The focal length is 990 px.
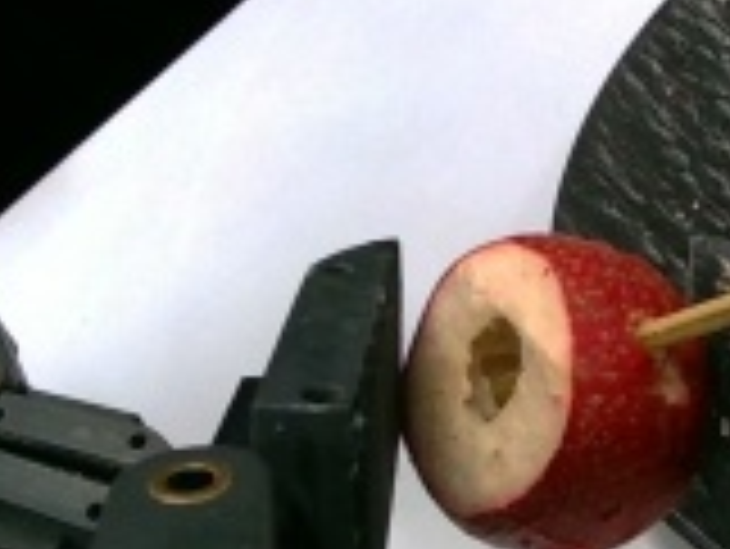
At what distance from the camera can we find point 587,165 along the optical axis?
21.7cm

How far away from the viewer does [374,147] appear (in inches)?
13.23

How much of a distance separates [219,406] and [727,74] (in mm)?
169

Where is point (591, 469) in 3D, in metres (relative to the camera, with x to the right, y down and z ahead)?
(0.020, 0.017, 0.085)

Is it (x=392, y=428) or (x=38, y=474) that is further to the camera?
(x=38, y=474)

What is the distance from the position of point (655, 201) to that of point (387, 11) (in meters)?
0.227

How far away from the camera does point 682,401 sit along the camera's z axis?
0.088m

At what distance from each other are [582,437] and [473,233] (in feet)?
0.612

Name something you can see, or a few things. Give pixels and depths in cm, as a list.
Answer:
- cored fruit (555, 397): 8.5 cm

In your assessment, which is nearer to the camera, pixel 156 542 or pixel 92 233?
pixel 156 542

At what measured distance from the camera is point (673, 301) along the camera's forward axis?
9.3 cm

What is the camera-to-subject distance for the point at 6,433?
185 mm

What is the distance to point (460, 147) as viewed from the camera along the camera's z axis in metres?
0.302

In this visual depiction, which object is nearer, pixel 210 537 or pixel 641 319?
pixel 210 537

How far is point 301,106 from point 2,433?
9.22 inches

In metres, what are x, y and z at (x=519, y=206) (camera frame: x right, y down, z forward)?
(0.042, -0.018, 0.263)

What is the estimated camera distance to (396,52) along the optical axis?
0.374 m

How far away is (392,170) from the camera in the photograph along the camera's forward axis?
12.59 inches
